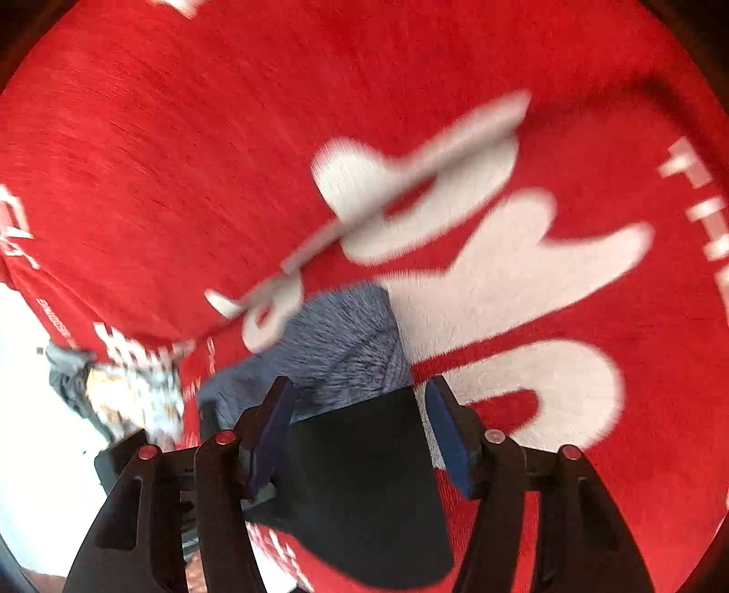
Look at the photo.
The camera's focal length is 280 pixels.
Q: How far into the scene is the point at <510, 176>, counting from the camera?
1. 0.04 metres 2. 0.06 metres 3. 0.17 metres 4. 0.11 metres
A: 4. 0.11 metres
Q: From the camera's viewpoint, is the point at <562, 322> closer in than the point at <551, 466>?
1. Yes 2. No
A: 2. No
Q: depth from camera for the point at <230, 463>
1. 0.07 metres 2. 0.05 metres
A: 1. 0.07 metres
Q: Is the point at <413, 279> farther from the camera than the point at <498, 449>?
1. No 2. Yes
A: 2. Yes
